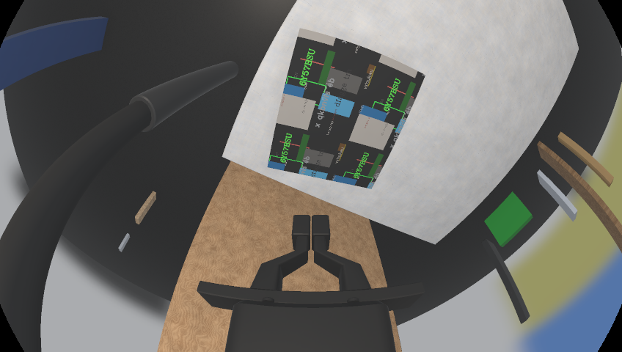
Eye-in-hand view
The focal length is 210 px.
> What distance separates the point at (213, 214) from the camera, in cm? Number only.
65.3
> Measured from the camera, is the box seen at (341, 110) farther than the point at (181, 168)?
No
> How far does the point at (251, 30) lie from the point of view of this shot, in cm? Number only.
77.5
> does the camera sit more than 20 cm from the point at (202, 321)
Yes
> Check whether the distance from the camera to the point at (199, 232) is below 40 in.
Yes
